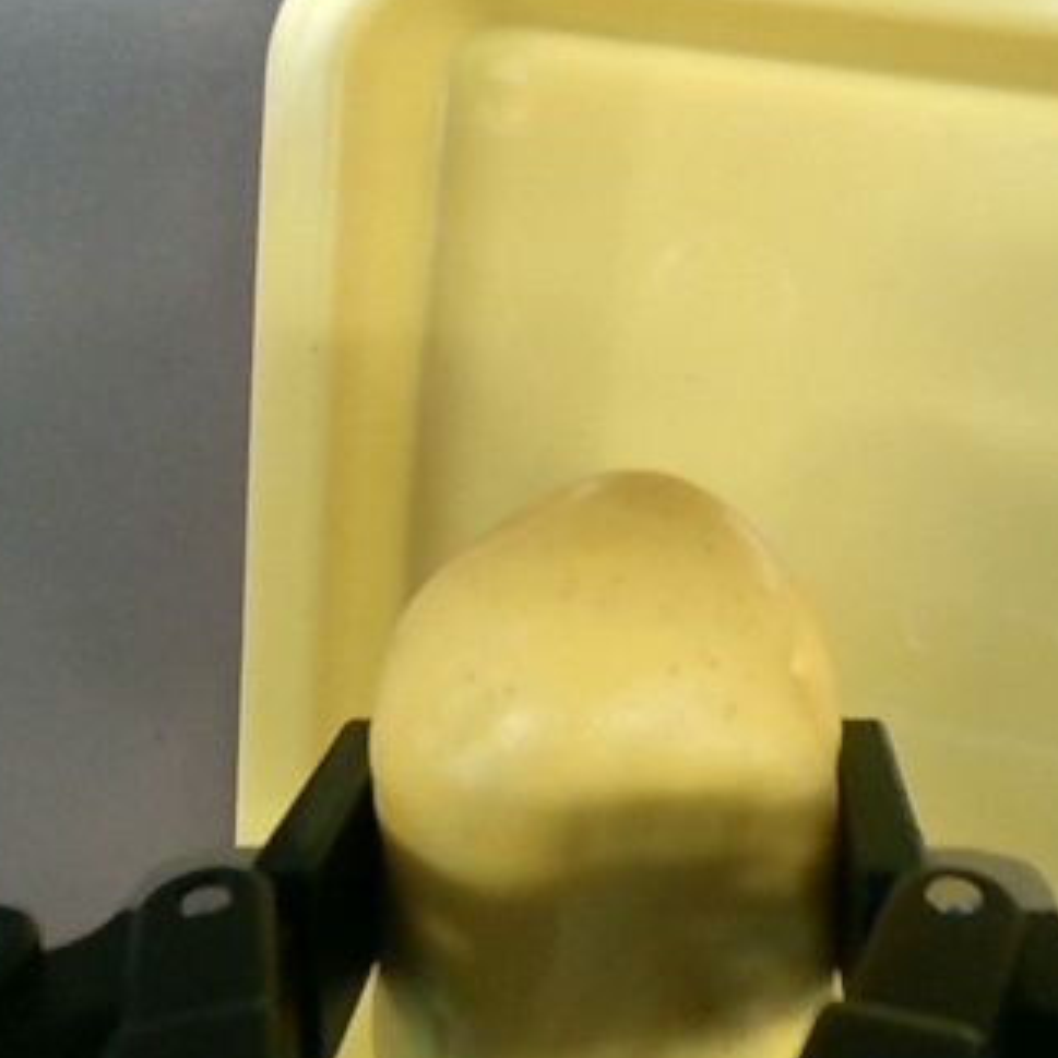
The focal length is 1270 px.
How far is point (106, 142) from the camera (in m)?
0.259
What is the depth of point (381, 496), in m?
0.264
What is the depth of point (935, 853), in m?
0.125
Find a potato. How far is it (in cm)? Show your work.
Position in the image: (604, 791)
Endpoints: (375, 802), (836, 802)
Size in the image = 836 - 375 = 461 px
True size ~ 4.8 cm
Distance = focal length * true size / size in the image = 1270 * 4.8 / 461 = 13.2 cm
